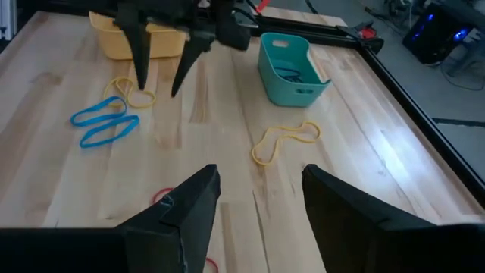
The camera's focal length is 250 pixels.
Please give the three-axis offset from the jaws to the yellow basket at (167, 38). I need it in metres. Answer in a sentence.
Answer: The move that takes the tool tip to the yellow basket at (167, 38), in its own frame, is 0.137 m to the left, 0.065 m up and 0.360 m forward.
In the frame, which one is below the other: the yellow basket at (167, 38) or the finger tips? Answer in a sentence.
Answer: In the frame, the finger tips are below the yellow basket at (167, 38).
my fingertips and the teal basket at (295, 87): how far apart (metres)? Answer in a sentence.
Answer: The distance from the fingertips to the teal basket at (295, 87) is 0.308 m.
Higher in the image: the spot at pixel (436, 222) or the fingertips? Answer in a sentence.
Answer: The fingertips are higher in the image.
